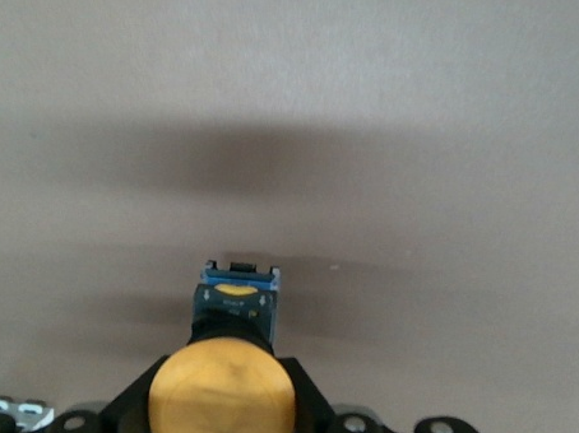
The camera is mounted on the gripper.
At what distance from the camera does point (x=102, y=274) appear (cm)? ~22.5 centimetres
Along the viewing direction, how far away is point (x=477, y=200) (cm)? ~21.9 centimetres
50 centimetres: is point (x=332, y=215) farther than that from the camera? No
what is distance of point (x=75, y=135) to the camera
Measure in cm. ~21.1 centimetres
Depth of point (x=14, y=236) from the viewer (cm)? ~22.1 centimetres
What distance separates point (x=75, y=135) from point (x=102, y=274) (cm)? ~6.4 centimetres
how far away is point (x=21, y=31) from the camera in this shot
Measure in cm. ~20.2 centimetres
